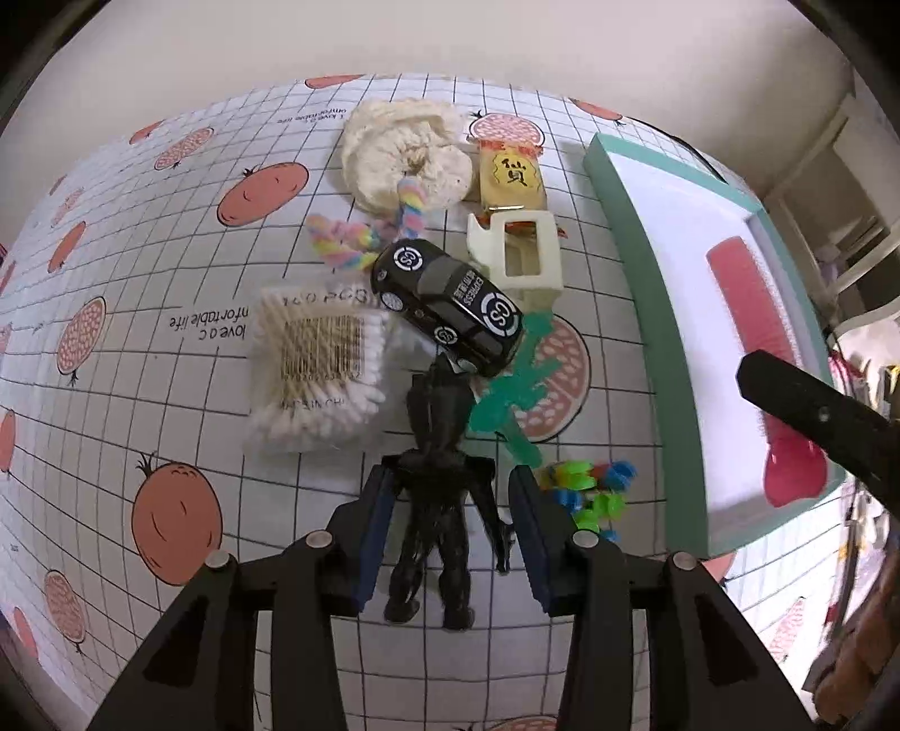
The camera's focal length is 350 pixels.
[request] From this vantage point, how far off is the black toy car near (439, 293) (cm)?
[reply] 12.7 cm
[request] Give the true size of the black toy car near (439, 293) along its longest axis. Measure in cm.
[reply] 6.8 cm
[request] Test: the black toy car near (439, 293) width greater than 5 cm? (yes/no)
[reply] no
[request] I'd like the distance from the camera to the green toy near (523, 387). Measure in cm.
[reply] 15.5 cm
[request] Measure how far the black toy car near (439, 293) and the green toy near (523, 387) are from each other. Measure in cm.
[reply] 5.8 cm
